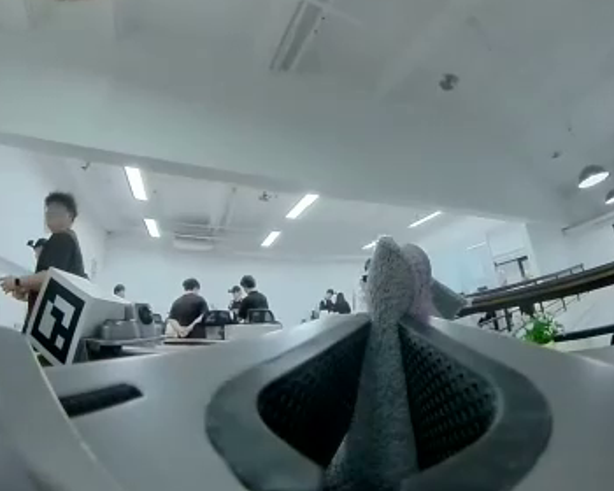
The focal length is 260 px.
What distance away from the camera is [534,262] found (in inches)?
161.52

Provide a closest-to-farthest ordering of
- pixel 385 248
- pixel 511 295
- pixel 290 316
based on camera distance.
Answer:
pixel 385 248
pixel 511 295
pixel 290 316

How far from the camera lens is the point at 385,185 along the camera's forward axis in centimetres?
284.2

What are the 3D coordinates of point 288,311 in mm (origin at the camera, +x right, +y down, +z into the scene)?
(-476, 1621, 6814)

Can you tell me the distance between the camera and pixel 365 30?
2098mm

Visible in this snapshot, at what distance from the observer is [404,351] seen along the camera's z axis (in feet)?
0.331

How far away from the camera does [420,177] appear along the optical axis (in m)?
3.008

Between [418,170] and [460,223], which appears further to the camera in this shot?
[460,223]

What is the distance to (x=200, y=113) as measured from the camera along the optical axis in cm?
223.6

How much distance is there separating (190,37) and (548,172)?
22.094 ft

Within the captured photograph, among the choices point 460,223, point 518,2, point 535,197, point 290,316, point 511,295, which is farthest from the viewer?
point 290,316

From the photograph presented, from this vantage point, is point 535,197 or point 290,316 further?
point 290,316

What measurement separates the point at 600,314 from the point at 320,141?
7.480 meters

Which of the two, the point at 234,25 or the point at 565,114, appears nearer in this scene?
the point at 234,25

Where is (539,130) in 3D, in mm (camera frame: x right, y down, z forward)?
(3853, -1841, 3041)

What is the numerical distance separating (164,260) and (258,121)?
5.424 metres

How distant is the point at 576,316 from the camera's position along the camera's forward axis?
379.9cm

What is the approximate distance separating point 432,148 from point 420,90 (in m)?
0.808

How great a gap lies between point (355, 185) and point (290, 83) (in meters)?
1.306

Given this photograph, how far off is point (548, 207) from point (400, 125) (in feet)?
13.988

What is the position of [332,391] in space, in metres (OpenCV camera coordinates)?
(0.007, 0.053, 0.094)

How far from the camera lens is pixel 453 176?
3.200 metres

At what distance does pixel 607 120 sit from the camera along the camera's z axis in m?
2.377
